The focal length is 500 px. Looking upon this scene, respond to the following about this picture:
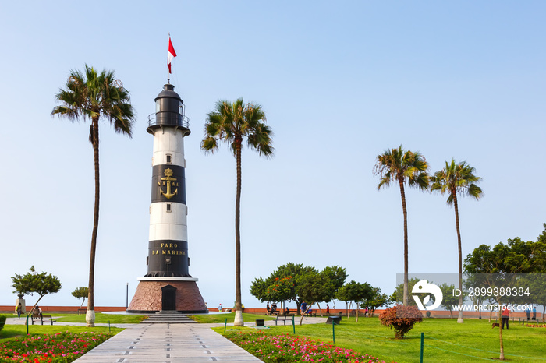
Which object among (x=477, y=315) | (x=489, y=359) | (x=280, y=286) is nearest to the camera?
(x=489, y=359)

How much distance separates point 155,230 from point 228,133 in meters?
14.2

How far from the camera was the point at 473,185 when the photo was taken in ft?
161

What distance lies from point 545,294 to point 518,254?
4666 mm

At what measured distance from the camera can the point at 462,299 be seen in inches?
1790

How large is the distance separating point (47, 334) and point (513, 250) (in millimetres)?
44740

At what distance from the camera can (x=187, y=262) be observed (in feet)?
151

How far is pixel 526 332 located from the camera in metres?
31.1

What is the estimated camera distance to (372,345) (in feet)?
72.6

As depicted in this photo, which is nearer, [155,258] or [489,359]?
[489,359]

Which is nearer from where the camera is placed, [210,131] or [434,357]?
[434,357]

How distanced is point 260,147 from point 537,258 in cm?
3041

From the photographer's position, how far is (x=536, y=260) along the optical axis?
4619 cm

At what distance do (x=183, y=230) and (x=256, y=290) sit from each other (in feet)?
95.2

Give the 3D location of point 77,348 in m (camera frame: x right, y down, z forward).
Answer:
(-7.30, 6.25, 18.78)

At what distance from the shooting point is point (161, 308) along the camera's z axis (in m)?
42.2

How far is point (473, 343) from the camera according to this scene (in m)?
23.8

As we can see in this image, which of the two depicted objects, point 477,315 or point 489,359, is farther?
point 477,315

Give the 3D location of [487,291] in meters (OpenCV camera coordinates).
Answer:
(18.06, 9.28, 42.22)

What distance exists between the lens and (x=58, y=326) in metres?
30.0

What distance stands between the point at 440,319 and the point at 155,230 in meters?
29.1

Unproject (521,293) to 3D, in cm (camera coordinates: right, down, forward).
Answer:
(2252, 1014, 4553)

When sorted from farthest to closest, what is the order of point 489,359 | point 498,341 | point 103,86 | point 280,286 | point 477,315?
point 477,315
point 280,286
point 103,86
point 498,341
point 489,359
